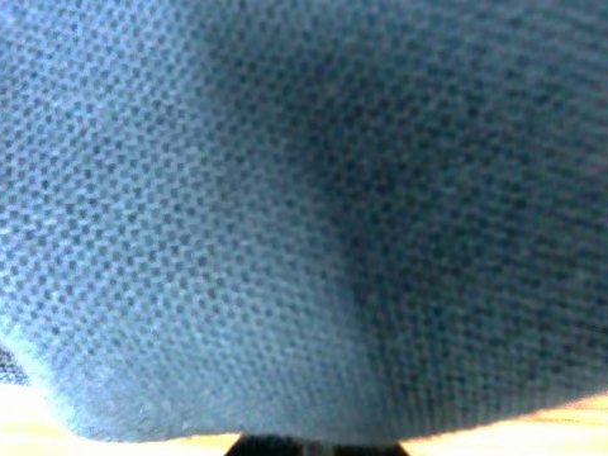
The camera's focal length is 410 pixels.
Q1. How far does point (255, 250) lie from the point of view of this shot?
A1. 2.4 inches

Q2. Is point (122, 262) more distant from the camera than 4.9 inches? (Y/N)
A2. N

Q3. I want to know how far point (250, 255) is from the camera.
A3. 2.4 inches

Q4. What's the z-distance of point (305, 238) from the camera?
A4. 2.4 inches

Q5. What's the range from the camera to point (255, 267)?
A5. 2.4 inches

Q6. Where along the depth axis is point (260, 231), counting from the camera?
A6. 2.4 inches

